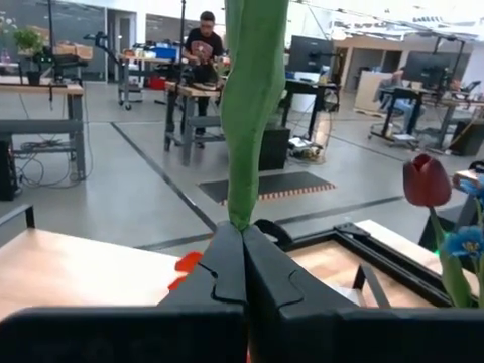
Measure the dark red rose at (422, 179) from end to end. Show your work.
Real size ~ 4.4 cm
Endpoints: (413, 160), (436, 206)
Size in pixels = sqrt((436 - 413)**2 + (206 - 160)**2) = 51 px
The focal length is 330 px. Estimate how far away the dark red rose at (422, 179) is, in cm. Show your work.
Depth = focal length * real size / size in pixels = 330 * 4.4 / 51 = 28.5 cm
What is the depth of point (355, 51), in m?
5.345
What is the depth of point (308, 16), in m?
4.960
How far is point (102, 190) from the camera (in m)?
2.909
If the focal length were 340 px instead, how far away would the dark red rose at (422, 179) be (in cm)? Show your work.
Depth = focal length * real size / size in pixels = 340 * 4.4 / 51 = 29.3 cm
